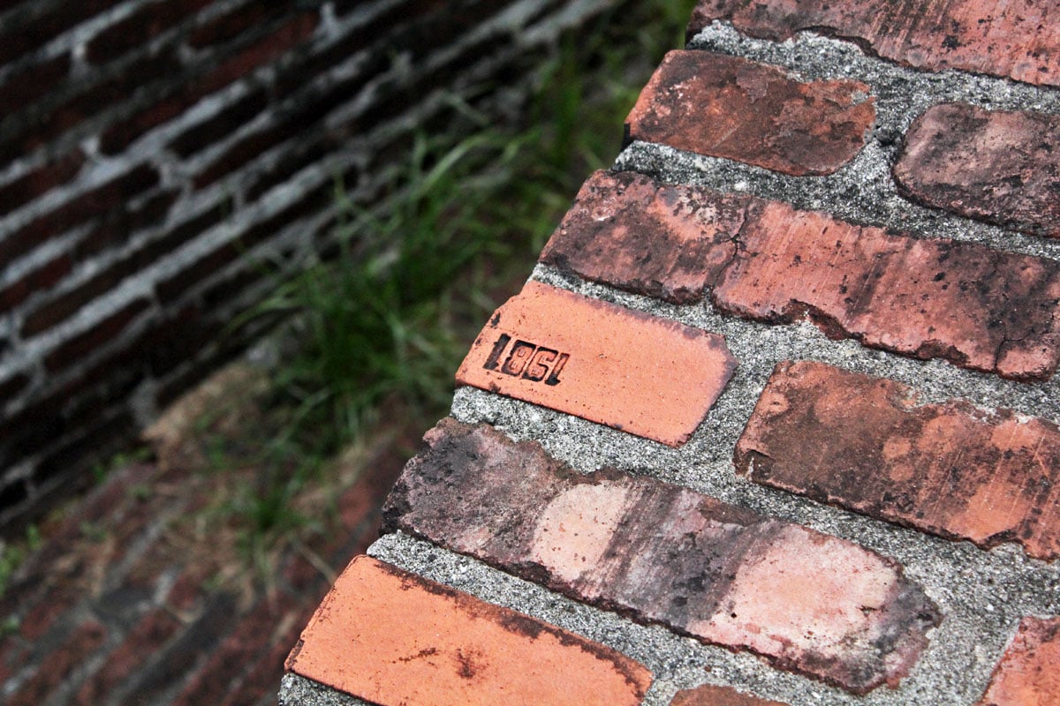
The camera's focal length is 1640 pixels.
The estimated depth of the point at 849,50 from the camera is 26.8 inches.
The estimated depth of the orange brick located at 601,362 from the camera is 24.8 inches.
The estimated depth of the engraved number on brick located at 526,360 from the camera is 25.1 inches.
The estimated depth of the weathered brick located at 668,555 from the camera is 23.1 inches.
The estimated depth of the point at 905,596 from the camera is 22.3 inches.
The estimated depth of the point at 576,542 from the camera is 23.4 inches.
